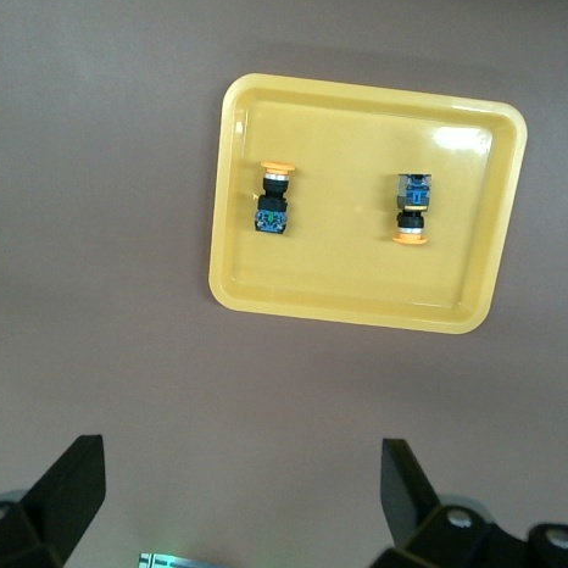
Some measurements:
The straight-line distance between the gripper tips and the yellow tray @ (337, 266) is 42 centimetres.
